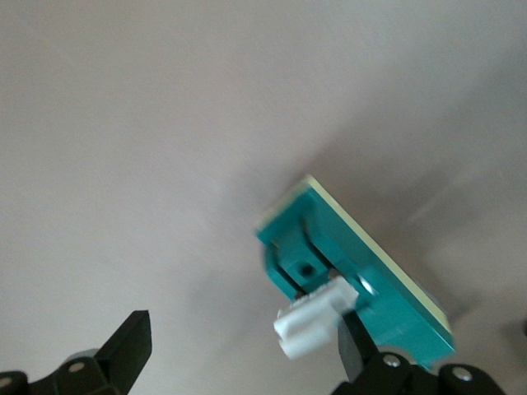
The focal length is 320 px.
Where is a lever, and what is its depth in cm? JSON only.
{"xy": [311, 325], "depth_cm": 14.9}
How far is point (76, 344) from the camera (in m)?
0.311
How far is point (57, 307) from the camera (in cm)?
30.1
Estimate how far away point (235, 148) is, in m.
0.200
